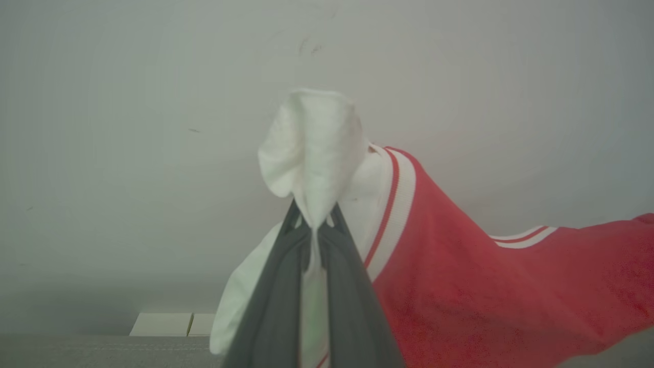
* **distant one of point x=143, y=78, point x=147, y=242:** point x=147, y=242
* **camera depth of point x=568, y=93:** 276 millimetres
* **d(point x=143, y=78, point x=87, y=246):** 273 millimetres
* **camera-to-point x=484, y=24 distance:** 238 millimetres
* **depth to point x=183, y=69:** 247 millimetres
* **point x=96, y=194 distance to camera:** 317 millimetres
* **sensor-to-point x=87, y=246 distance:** 346 millimetres
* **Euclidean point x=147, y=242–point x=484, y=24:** 493 millimetres
